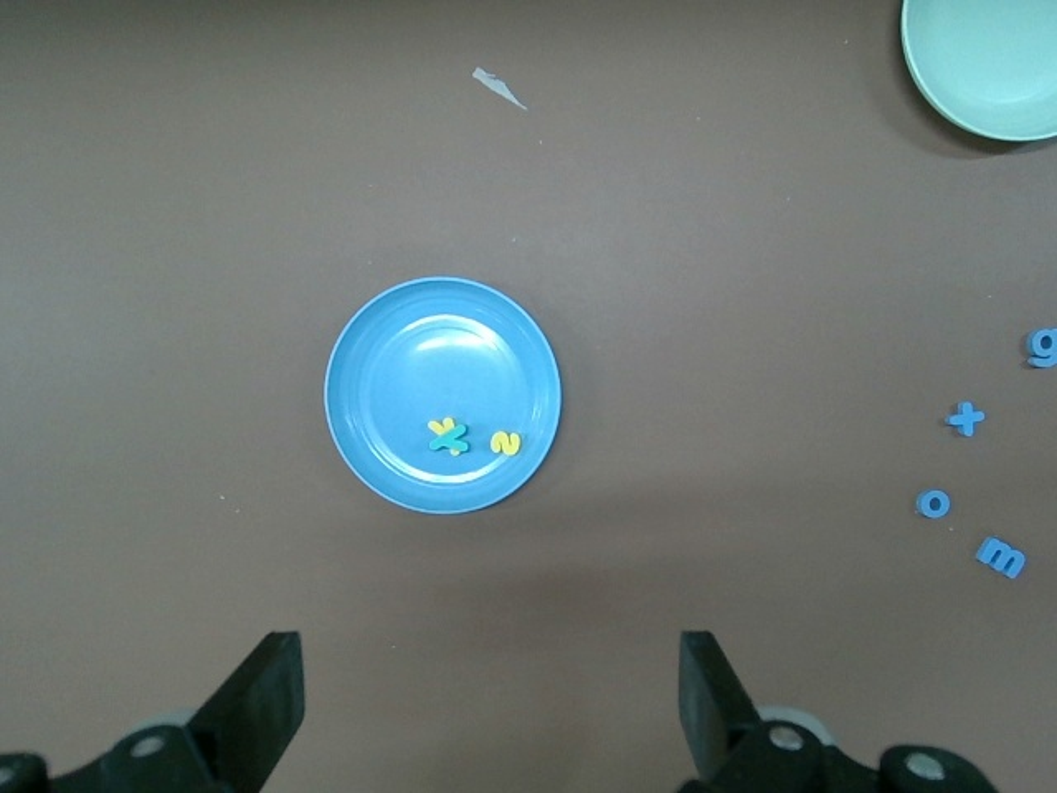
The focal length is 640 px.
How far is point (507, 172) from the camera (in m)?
0.543
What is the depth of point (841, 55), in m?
0.534
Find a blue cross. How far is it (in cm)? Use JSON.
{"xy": [966, 417], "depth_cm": 54.6}
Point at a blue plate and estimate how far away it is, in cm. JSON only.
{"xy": [441, 364], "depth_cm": 54.8}
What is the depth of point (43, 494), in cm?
56.4
